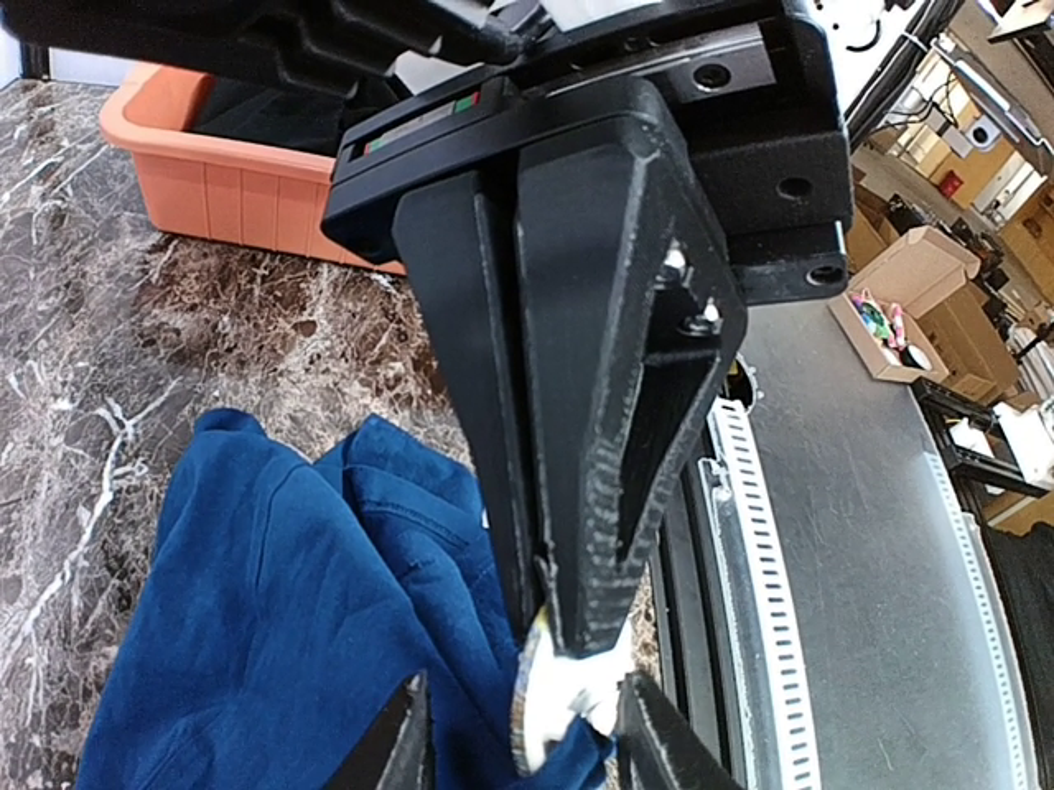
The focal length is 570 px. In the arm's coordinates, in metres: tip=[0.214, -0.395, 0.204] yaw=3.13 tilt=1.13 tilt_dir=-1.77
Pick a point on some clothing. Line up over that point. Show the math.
Clothing: pixel (272, 659)
Spot straight below the gripper: (526, 696)
Gap right in the picture ≈ -0.053 m
Gap up in the picture ≈ 0.023 m
Picture right, in the arm's axes = (cos(yaw), sin(yaw)) = (cos(3.13), sin(3.13)) = (-1.000, 0.012)
Picture up, in the arm's axes = (-sin(yaw), cos(yaw)) = (-0.012, -1.000)
Move = gap right · picture right + gap up · picture up = -0.053 · (-1.000, 0.012) + 0.023 · (-0.012, -1.000) = (0.053, -0.024) m
New position = tip + move = (0.214, -0.395) + (0.053, -0.024) = (0.267, -0.419) m
Length of the move = √(0.053² + (-0.024)²) = 0.058 m
Already lined up (within 0.02 m)? 0.058 ≥ 0.02, so no
